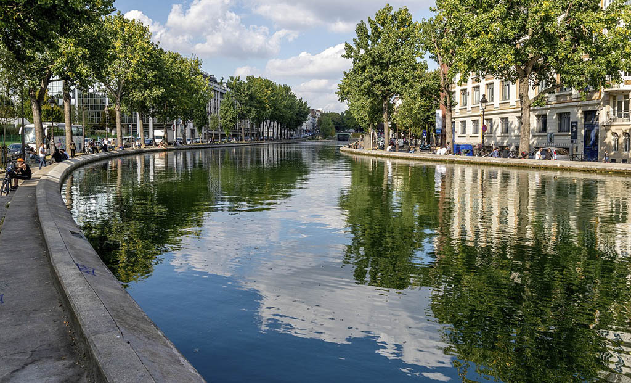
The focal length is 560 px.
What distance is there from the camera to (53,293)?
702 cm

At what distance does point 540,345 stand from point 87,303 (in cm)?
472

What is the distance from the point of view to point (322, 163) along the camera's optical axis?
43875mm

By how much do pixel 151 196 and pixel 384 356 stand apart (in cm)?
1521

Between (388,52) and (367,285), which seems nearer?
(367,285)

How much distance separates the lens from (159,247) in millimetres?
10797

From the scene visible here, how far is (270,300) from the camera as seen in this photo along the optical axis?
750 centimetres

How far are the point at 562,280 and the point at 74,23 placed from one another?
60.4ft

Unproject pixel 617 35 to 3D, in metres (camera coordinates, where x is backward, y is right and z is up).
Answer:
(-35.94, 19.20, 9.92)

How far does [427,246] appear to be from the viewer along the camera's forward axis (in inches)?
429

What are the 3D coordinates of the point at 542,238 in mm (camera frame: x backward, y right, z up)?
(-11633, 4679, -965)

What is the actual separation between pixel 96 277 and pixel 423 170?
96.1 feet

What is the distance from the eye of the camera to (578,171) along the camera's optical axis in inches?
1315

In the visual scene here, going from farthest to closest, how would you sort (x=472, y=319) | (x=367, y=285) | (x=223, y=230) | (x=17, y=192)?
1. (x=17, y=192)
2. (x=223, y=230)
3. (x=367, y=285)
4. (x=472, y=319)

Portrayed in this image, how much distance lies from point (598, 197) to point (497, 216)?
656 cm

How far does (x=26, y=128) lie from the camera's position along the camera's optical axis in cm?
6669

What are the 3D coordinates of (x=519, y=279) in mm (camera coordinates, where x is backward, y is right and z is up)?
(-8461, 3052, -1311)

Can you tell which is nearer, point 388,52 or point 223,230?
point 223,230

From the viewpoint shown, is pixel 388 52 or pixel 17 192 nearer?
pixel 17 192

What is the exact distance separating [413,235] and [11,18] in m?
13.8

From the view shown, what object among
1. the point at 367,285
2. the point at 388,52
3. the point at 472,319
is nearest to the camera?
the point at 472,319

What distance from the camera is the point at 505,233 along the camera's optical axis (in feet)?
40.3

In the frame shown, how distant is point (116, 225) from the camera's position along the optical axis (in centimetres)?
1325
